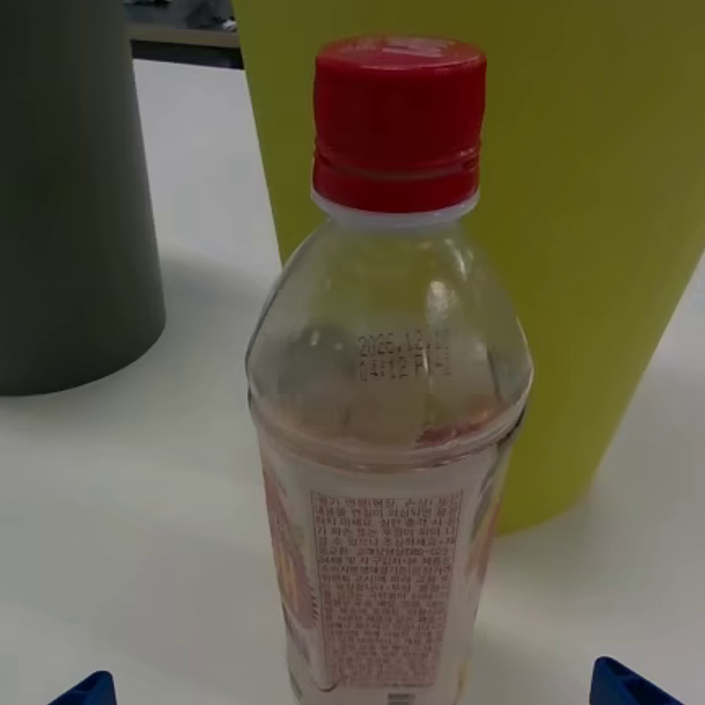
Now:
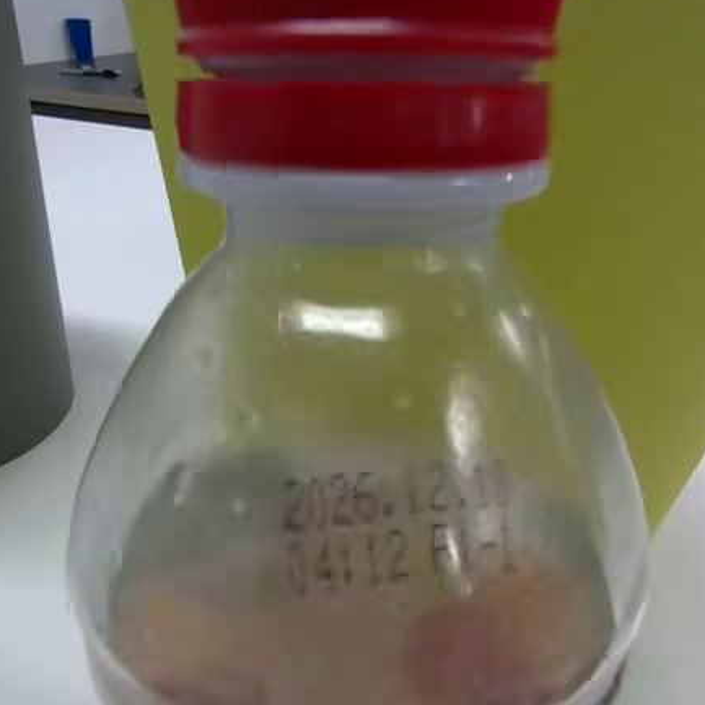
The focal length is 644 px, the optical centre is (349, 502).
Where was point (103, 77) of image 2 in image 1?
[157, 5]
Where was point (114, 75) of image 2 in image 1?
[166, 3]
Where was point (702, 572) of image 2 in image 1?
[681, 454]
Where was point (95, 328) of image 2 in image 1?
[177, 260]
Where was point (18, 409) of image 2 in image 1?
[128, 327]
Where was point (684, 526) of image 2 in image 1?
[672, 419]
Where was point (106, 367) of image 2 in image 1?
[190, 294]
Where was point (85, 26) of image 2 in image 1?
out of view
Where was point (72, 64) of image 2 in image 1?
out of view
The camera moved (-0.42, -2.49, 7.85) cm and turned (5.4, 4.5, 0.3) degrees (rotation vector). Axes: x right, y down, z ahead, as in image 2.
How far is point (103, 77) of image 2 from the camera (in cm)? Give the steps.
Same point in image 1: (157, 5)
Lens distortion: too large to triangulate
Depth ≈ 177.6 cm
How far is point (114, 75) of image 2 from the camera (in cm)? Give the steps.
Same point in image 1: (166, 3)
Lens distortion: too large to triangulate
Depth ≈ 176.6 cm
